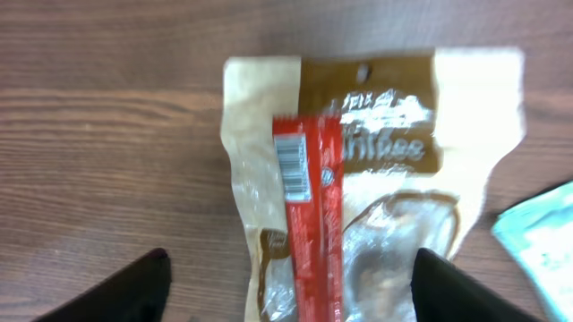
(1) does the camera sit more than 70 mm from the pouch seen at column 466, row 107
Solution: Yes
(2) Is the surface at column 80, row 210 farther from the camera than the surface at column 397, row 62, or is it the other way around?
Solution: surface at column 80, row 210
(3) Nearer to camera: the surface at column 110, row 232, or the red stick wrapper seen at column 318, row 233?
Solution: red stick wrapper seen at column 318, row 233
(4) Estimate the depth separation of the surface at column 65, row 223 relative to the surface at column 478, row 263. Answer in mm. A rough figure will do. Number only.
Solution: 32
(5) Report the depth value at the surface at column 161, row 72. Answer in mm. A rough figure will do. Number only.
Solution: 172
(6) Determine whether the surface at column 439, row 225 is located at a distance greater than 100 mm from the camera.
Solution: Yes
